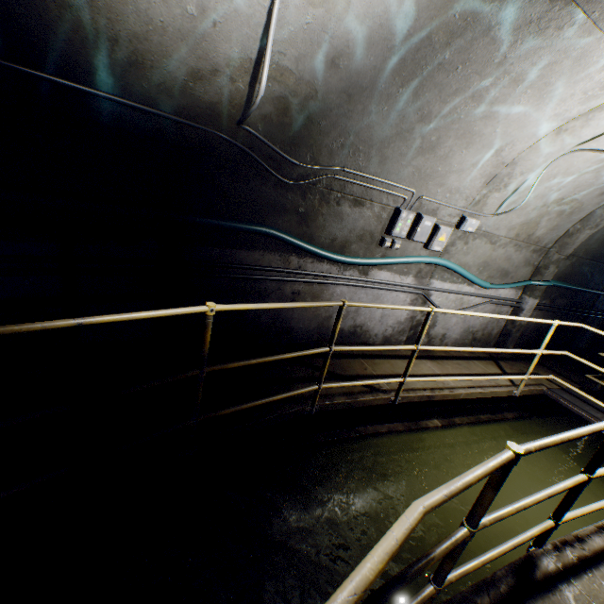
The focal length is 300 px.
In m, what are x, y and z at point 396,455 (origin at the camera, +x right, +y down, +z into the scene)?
(1.34, 2.17, 4.28)

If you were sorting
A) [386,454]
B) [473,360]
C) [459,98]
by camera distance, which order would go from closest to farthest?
[459,98] < [386,454] < [473,360]

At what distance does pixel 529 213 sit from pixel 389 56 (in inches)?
152

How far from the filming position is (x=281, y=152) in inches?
121

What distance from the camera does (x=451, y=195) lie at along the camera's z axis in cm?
438

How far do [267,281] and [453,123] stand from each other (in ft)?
9.41

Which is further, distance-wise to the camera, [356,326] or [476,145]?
[356,326]

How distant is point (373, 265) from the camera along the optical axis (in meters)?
4.48

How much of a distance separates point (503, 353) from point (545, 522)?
4.90 meters

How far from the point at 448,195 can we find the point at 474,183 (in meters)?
0.36

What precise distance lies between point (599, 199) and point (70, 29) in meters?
7.07

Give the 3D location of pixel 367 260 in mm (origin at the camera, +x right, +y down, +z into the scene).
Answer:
(951, -609, 4379)

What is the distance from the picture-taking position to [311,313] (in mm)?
4566

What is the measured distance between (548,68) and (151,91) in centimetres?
356

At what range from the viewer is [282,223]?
3725mm

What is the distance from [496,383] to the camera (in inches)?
194

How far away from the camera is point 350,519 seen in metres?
3.24

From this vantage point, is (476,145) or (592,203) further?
(592,203)

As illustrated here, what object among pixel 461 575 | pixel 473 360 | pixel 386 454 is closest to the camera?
pixel 461 575

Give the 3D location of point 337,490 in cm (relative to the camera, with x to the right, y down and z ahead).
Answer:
(41, 221, 354)

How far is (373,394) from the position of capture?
3.80m

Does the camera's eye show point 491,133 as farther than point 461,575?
Yes

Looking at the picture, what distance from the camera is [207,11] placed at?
2.11 meters
